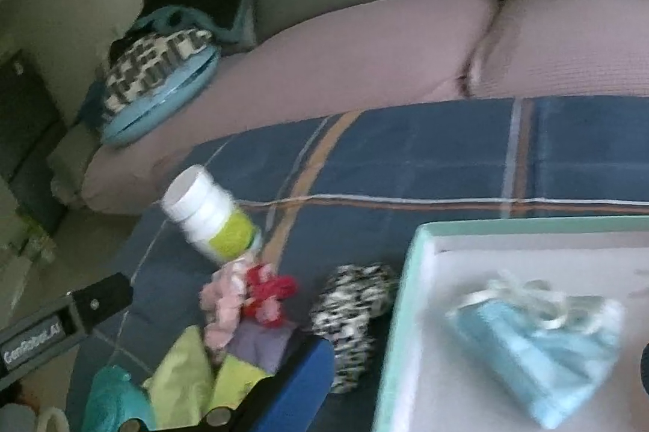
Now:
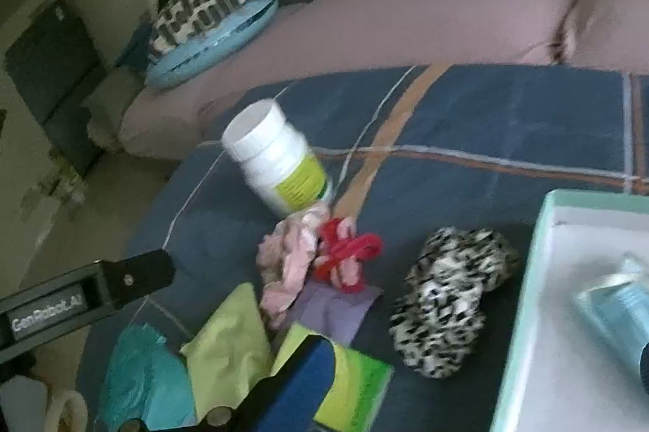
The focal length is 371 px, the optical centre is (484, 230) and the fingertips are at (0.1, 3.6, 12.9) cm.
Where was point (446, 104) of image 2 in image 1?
[354, 150]
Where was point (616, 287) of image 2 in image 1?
[477, 304]
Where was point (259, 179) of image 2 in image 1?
[195, 236]
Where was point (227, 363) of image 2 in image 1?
[181, 392]
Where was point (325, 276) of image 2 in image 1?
[253, 314]
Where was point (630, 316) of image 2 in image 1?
[490, 330]
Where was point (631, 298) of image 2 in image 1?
[491, 314]
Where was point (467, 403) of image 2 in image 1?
[363, 414]
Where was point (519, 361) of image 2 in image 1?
[400, 375]
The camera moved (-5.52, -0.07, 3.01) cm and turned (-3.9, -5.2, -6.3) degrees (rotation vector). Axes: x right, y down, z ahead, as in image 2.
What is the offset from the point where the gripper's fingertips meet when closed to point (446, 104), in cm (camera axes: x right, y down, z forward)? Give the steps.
Match in image 1: (354, 150)
Lens distortion: too large to triangulate
Depth by eye ≈ 32.7 cm
Right of the camera ≈ -3.5 cm
Down from the camera ≈ -11.7 cm
Offset = (right, down, depth) - fingertips = (-3.5, -11.7, 32.7) - (0.1, 3.6, 12.9) = (-3.6, -15.3, 19.8) cm
Between the fingers? no
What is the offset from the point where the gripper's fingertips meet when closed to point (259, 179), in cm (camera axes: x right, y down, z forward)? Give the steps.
Match in image 1: (195, 236)
Lens distortion: too large to triangulate
Depth by eye ≈ 23.7 cm
Right of the camera ≈ -16.7 cm
Down from the camera ≈ -3.8 cm
Offset = (right, down, depth) - fingertips = (-16.7, -3.8, 23.7) - (0.1, 3.6, 12.9) = (-16.8, -7.4, 10.8) cm
Between the fingers? no
